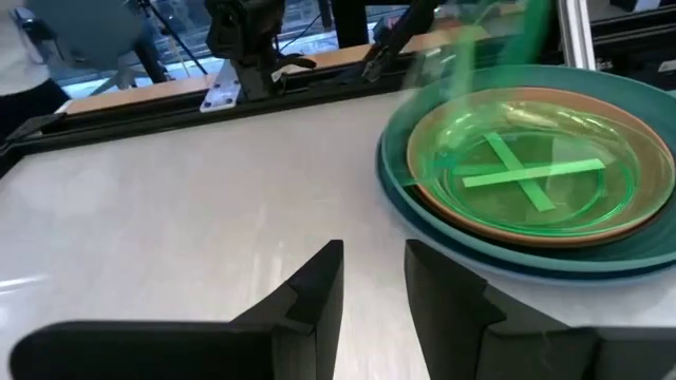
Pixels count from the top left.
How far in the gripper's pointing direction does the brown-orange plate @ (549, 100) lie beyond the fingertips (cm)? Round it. 22 cm
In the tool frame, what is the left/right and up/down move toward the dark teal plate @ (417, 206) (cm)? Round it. right by 4 cm / down by 4 cm
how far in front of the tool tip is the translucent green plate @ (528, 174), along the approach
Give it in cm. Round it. 15 cm
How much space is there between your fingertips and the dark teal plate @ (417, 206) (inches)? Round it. 6 in
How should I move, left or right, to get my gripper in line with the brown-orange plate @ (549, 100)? right
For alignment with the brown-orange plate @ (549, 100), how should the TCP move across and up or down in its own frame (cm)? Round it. right by 18 cm / up by 3 cm
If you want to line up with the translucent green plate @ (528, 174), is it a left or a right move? right
